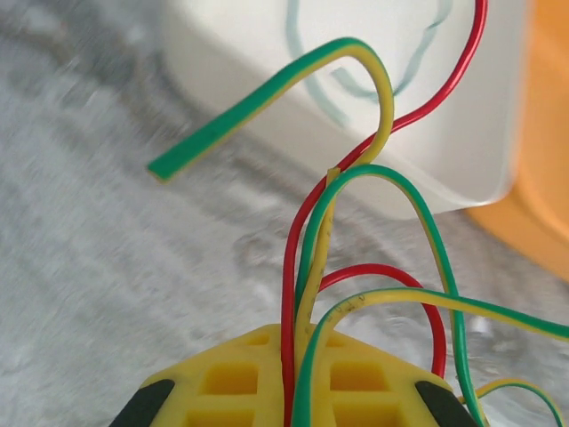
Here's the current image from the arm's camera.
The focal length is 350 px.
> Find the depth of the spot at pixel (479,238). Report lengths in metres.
0.326
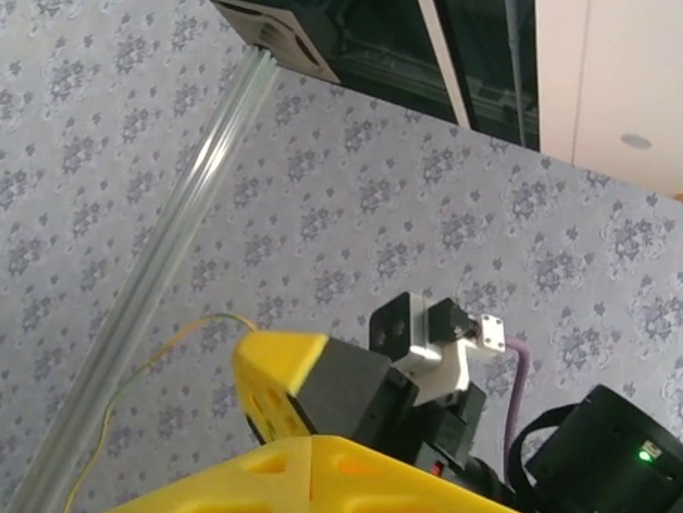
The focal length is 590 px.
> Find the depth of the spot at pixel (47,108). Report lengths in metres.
0.585
